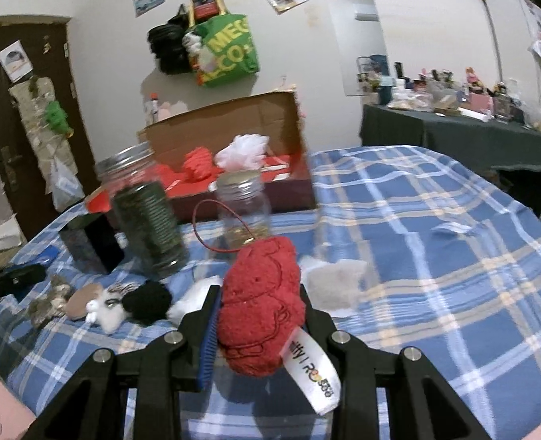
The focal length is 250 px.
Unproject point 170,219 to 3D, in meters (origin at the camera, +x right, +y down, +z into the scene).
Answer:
(-0.093, -0.001, 0.215)

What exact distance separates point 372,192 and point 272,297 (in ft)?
0.864

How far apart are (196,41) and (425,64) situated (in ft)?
4.243

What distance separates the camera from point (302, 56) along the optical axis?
43.44 inches

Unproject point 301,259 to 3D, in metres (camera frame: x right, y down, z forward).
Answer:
(0.026, 0.033, 0.204)

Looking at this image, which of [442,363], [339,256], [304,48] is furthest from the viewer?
[304,48]

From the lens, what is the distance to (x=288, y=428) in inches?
3.55

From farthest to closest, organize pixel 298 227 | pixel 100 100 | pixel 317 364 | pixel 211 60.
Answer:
pixel 100 100, pixel 211 60, pixel 298 227, pixel 317 364

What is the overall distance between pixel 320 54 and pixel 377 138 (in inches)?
21.82

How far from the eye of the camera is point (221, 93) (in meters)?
1.226

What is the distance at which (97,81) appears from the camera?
1146mm

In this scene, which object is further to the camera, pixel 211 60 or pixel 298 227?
pixel 211 60

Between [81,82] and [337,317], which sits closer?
[337,317]

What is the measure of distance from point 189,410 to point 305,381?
0.305ft

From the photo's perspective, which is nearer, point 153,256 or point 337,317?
point 337,317

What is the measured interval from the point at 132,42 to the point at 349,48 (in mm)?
1281

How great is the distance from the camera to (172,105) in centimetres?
125.8

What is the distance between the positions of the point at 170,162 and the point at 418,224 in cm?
52.3

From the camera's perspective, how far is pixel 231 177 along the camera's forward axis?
0.202 metres

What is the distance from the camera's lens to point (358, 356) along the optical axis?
6.6 cm

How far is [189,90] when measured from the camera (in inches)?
47.78

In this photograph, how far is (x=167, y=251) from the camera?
0.215m

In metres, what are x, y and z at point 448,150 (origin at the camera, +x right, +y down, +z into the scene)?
(0.613, -0.243, 0.650)
